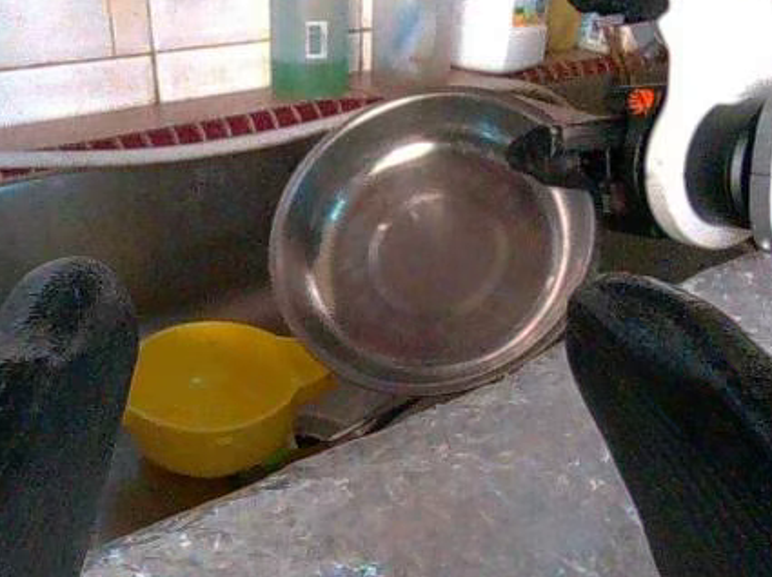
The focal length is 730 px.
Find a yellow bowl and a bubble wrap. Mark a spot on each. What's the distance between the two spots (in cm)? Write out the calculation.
Yellow bowl: pixel (218, 387), depth ≈ 41.2 cm
Bubble wrap: pixel (447, 568), depth ≈ 14.0 cm
Offset in the image plane ≈ 7.9 cm
Depth offset = 41.2 - 14.0 = 27.2 cm
Total distance = √(offset in the image plane² + depth offset²) = √(7.9² + 27.2²) = 28.3 cm
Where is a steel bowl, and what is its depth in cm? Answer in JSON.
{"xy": [427, 265], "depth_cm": 38.9}
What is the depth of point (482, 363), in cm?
36.5
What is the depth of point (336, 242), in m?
0.405
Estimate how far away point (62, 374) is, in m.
0.074
